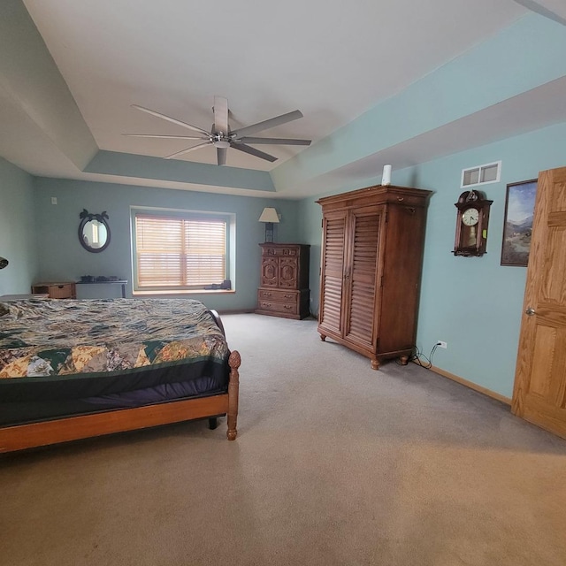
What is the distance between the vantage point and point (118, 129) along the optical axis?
12.2ft

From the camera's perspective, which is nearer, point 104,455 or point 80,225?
point 104,455

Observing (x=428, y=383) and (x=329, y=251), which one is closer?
(x=428, y=383)

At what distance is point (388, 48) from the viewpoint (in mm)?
2172

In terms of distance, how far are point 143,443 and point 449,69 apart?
3.50 meters

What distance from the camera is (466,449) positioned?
2162 mm

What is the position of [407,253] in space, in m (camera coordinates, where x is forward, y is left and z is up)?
(3.59, -1.44, 0.34)

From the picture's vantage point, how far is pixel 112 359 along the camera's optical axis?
198cm

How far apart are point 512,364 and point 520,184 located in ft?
5.27

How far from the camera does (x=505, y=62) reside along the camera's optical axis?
2.03 metres

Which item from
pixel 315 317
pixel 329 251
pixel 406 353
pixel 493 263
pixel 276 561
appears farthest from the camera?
pixel 315 317

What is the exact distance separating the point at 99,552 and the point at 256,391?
1.68m

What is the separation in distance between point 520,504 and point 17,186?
6.03 meters

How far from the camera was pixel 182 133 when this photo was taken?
12.4 feet

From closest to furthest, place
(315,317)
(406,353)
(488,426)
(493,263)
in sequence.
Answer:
(488,426) < (493,263) < (406,353) < (315,317)

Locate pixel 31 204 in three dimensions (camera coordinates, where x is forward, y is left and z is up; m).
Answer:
(4.73, 3.84, 1.19)

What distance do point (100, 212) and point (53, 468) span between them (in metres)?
4.44

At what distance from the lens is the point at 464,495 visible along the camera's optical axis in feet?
5.78

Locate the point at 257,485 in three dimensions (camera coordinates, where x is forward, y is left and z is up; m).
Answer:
(1.80, 0.15, -1.17)

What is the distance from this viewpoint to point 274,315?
6.18 meters

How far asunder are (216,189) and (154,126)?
2.03m

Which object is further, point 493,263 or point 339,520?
point 493,263

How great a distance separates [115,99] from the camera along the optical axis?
3012 millimetres
